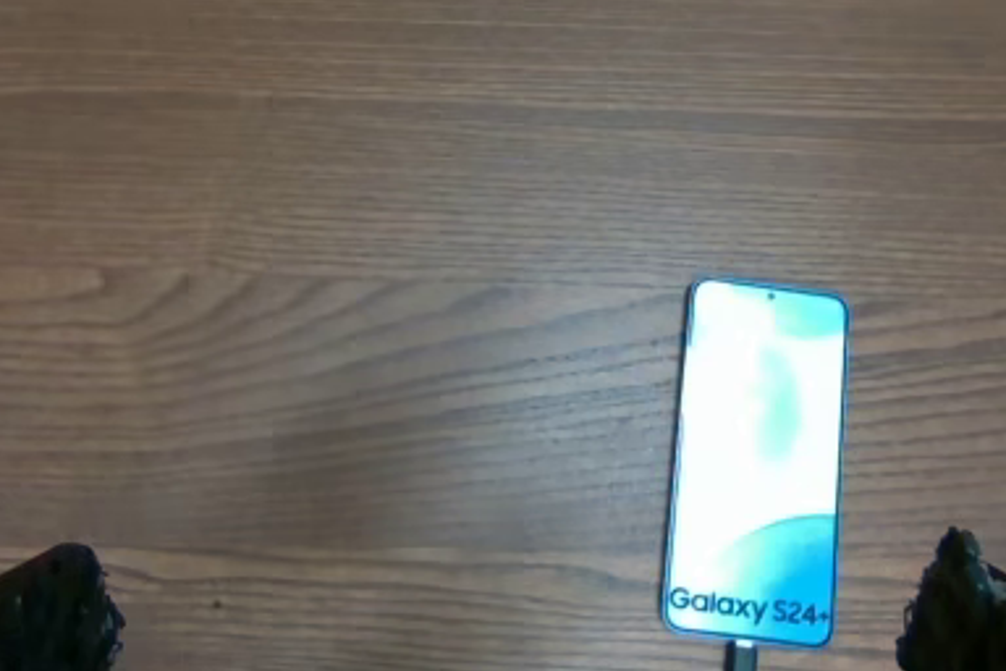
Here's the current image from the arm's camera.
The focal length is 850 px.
How long is the phone @ (x=766, y=357), measured along its longest visible side? Reply in plain English.
6 inches or so.

I'd like to know the width of the phone @ (x=766, y=357). Reply in plain English.
I'd estimate 3 inches.

Please report the distance between the lens and the phone @ (x=766, y=357). Reply in plain English.
15 inches or so.

